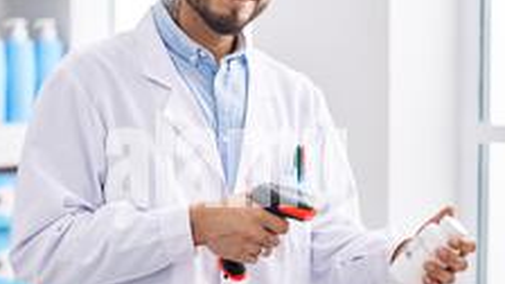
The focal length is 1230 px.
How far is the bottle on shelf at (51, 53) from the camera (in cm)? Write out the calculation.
Opposite edges: (35, 20), (41, 89)
Physical size ≈ 18.8 cm
Size in pixels = sqrt((41 - 35)^2 + (89 - 20)^2) = 69 px
Depth = focal length * physical size / size in pixels = 1230 * 18.8 / 69 = 335.1 cm
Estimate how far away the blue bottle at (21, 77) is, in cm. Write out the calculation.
Opposite edges: (19, 17), (21, 123)
Physical size ≈ 28.3 cm
Size in pixels = sqrt((21 - 19)^2 + (123 - 17)^2) = 106 px
Depth = focal length * physical size / size in pixels = 1230 * 28.3 / 106 = 328.4 cm
